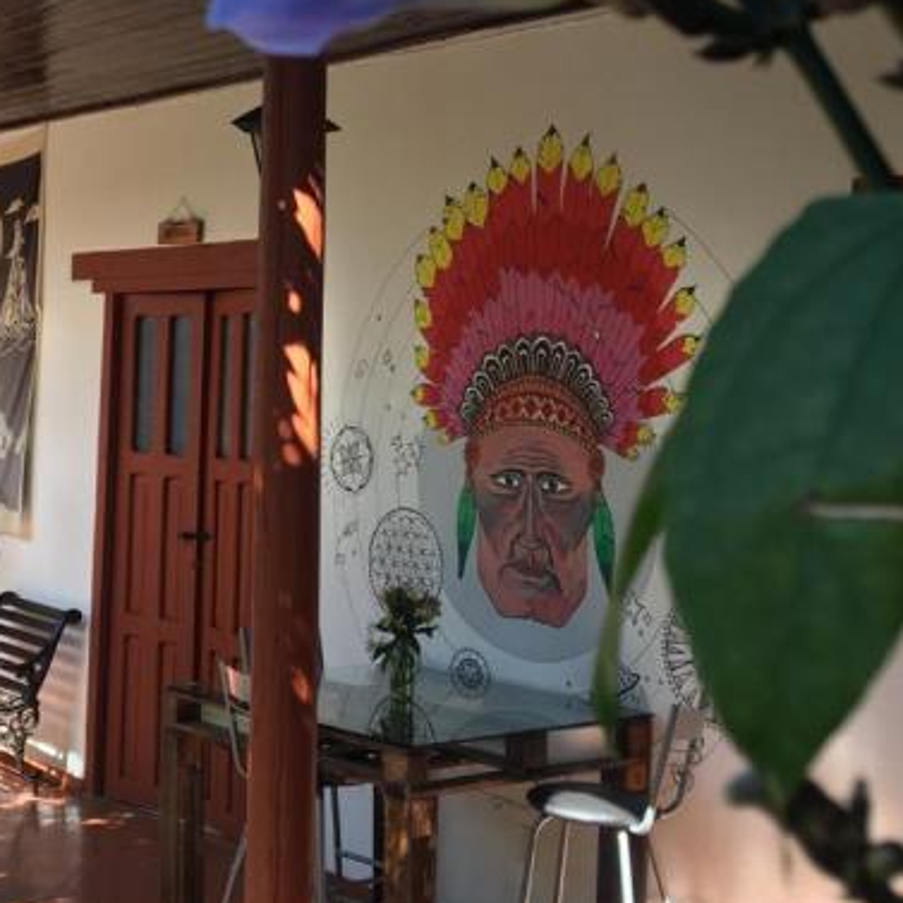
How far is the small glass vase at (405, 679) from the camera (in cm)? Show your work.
Edge pixels: (404, 649), (401, 706)
True size ~ 17.0 cm
Apparent size = sqrt((404 - 401)**2 + (706 - 649)**2) = 57 px
Focal length ~ 1670 px
Depth = focal length * true size / apparent size = 1670 * 17.0 / 57 = 498.1 cm
